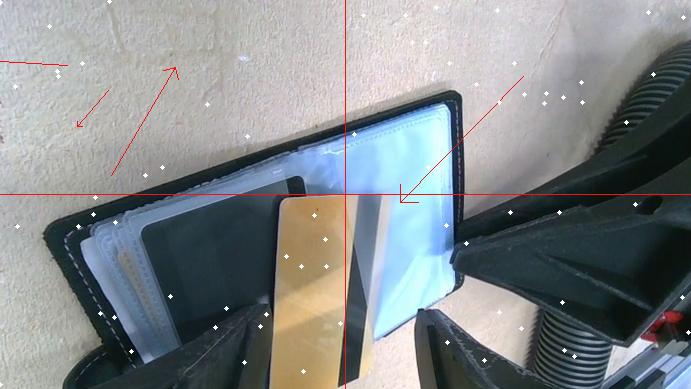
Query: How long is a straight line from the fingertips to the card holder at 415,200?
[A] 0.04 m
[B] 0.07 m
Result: B
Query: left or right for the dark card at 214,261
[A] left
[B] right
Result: A
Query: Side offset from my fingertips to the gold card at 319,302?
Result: Left by 0.01 m.
